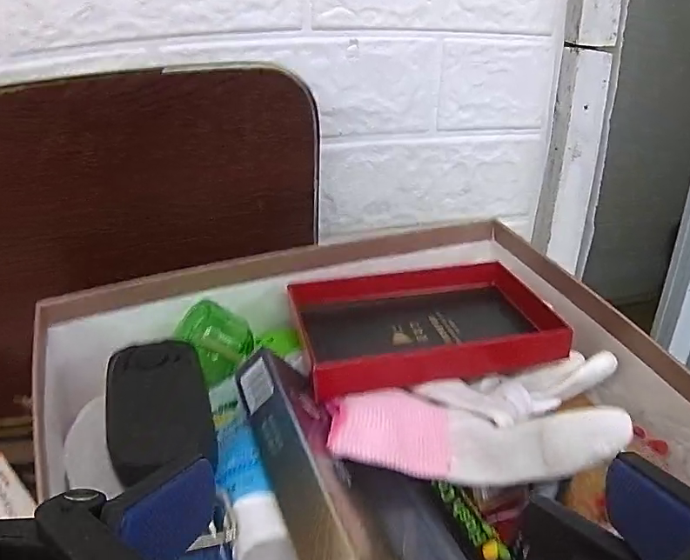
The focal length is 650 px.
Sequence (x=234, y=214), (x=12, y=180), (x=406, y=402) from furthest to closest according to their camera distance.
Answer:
(x=234, y=214) → (x=12, y=180) → (x=406, y=402)

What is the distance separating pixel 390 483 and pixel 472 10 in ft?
1.08

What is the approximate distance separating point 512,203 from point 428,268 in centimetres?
15.5

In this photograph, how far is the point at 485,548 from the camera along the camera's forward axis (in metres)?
0.24

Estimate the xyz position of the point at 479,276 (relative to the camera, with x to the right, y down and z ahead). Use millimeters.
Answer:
(85, -3, 401)

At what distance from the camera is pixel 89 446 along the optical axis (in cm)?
28.8

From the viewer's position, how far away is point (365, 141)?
0.45m

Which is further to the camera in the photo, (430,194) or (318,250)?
(430,194)

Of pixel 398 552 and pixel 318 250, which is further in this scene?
pixel 318 250

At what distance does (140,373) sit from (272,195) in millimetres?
147

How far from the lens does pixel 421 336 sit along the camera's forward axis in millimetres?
348

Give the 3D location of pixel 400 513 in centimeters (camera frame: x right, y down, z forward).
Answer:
(2.2, 9.6, 25.4)

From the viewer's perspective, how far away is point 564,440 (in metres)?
0.24

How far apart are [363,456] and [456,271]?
169 millimetres

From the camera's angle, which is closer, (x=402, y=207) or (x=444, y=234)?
(x=444, y=234)

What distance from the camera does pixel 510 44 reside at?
1.465 ft

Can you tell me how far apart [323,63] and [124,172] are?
0.490 ft

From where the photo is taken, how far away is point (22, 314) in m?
0.38

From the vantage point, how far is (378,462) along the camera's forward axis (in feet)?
0.86

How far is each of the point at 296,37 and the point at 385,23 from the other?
6.2 centimetres

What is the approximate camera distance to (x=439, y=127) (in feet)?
1.52

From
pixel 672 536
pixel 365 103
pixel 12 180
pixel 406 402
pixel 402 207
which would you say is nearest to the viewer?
pixel 672 536

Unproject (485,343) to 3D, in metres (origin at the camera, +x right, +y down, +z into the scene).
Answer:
(0.069, 0.031, 0.312)
